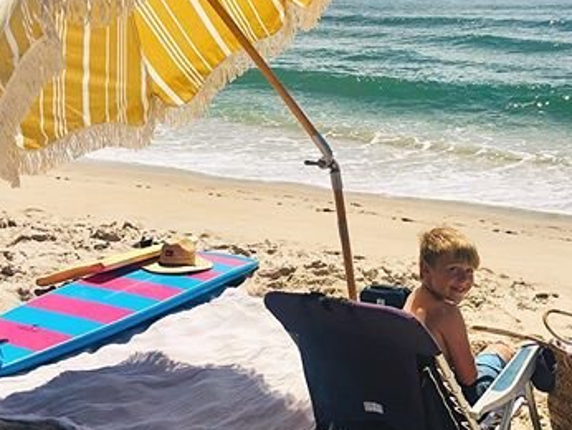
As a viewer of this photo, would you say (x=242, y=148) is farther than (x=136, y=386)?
Yes

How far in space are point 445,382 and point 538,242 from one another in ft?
15.6

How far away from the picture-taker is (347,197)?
958cm

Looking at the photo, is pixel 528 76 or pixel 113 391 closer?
pixel 113 391

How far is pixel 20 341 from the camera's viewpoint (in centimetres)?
480

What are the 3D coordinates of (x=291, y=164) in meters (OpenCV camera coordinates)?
(0.08, -0.64, 11.42)

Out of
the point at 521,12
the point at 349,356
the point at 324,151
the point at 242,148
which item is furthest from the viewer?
the point at 521,12

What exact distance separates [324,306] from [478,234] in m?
5.02

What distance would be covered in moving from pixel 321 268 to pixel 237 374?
1791mm

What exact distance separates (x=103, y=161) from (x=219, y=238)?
4.44 metres

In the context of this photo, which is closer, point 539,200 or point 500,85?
point 539,200

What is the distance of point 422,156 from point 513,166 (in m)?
1.34

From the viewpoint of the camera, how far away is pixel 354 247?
7444 millimetres

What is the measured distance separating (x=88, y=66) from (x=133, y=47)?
0.31 m

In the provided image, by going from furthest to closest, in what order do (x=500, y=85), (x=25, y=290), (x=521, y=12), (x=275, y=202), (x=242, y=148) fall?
(x=521, y=12)
(x=500, y=85)
(x=242, y=148)
(x=275, y=202)
(x=25, y=290)

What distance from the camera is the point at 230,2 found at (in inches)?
200

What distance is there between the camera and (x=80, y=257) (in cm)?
677

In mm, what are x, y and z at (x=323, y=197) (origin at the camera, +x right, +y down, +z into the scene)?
(391, -182, 9429)

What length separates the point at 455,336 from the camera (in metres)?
3.45

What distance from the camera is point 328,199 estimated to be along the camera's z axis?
9.32 metres

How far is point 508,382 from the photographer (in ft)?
11.0

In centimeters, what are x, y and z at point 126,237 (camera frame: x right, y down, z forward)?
(-128, 18, 741)

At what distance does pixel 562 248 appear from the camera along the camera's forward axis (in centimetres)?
739
